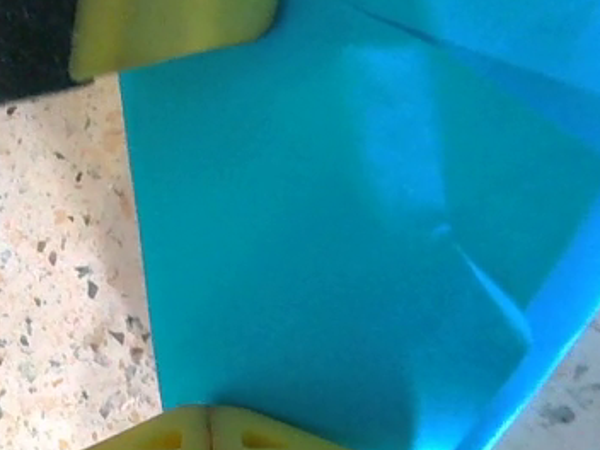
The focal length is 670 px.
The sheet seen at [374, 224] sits 0.09 m from the camera.
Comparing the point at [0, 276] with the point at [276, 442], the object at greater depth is the point at [0, 276].
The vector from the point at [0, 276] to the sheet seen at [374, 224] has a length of 0.07 m.
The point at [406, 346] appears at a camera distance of 0.09 m.
